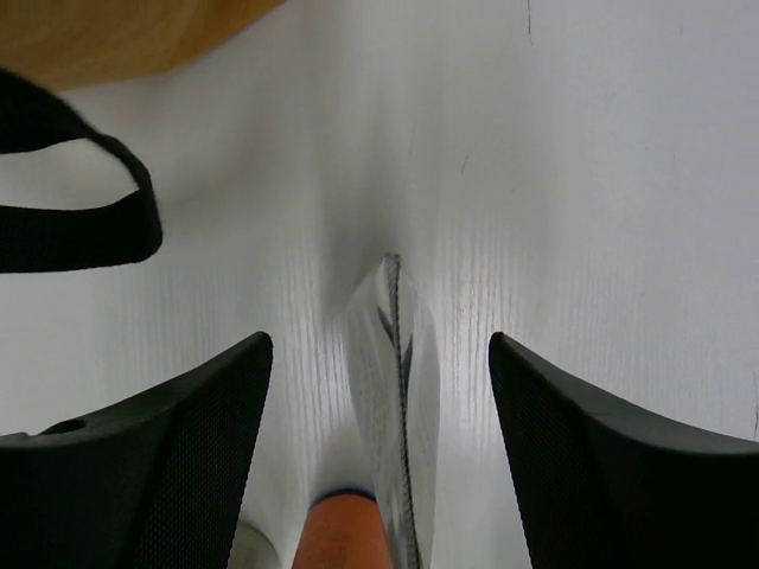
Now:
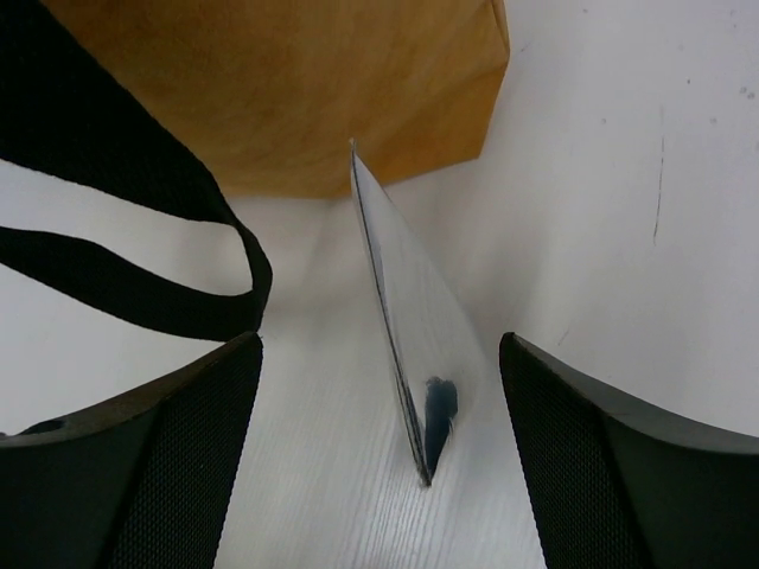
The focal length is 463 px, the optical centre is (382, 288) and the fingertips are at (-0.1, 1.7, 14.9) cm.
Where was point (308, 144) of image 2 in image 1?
[131, 10]
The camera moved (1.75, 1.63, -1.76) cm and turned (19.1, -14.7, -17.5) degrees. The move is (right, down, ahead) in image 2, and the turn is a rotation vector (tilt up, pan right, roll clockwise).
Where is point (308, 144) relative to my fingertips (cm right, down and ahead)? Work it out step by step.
In image 1: (131, 10)
Lens distortion: small
Without the rotation = (131, 10) rotated by (-19.1, 14.7, 17.5) degrees = (343, 169)
Parallax in x = 343 - 308 = 35 px
Pixels from centre = 343 - 382 = -39 px
Depth = (focal length · move right - pixels from centre · move ahead) / parallax = (463 · 1.75 - (-39) · (-1.76)) / 35 = (810.25 - 68.64) / 35 = 741.61 / 35 = 21.2 cm
Right of the camera = (x - centre x) · depth / focal length = (308 - 382) · 21.2 / 463 = -3.4 cm
Down from the camera = (y - centre y) · depth / focal length = (144 - 288) · 21.2 / 463 = -6.6 cm
Offset = (right, down, depth) - fingertips = (-3.4, -6.6, 21.2) - (-0.1, 1.7, 14.9) = (-3.3, -8.3, 6.3) cm
Would the fingertips close on that exact spot? no
